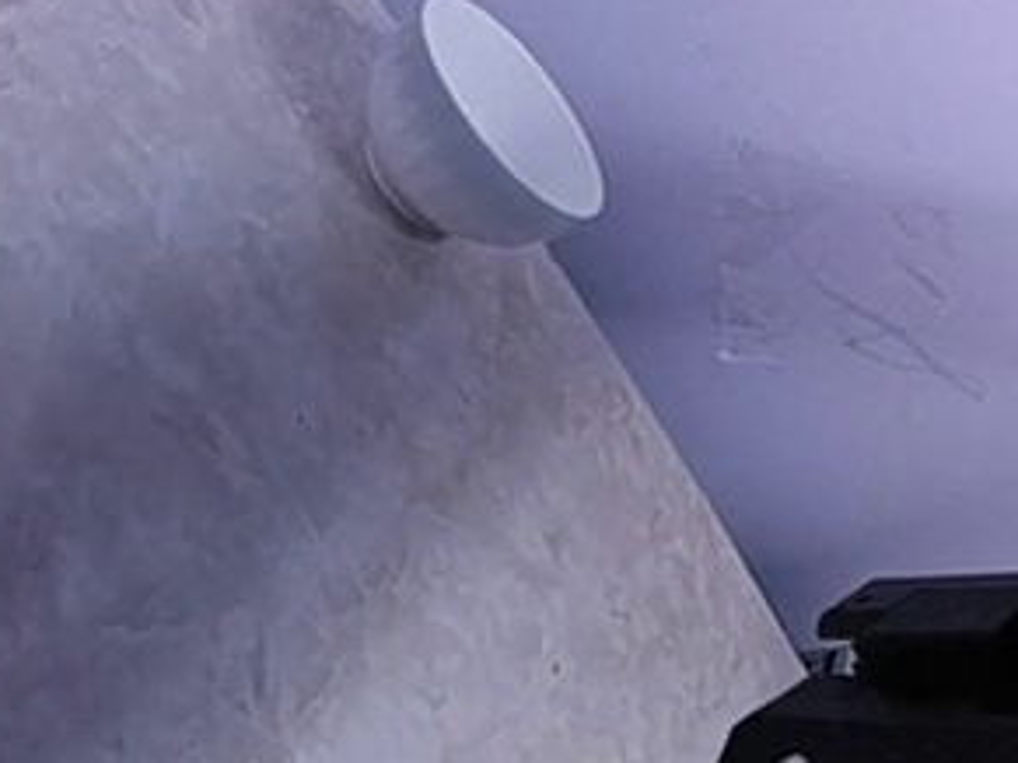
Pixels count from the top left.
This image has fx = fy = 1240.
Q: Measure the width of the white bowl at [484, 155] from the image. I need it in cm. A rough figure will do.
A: 10 cm
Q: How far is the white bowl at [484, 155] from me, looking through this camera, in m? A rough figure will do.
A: 0.46 m
